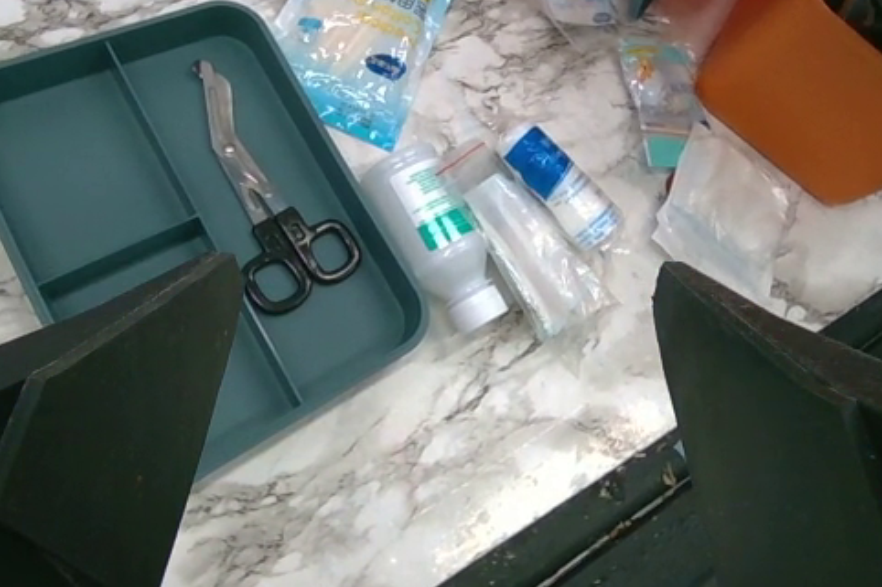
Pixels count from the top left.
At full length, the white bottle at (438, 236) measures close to 0.098 m.
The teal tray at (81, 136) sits 0.361 m from the camera.
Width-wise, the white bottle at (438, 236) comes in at 0.039 m.
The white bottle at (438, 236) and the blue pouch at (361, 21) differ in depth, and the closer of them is the white bottle.
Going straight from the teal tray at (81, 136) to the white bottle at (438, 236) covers 0.188 m.
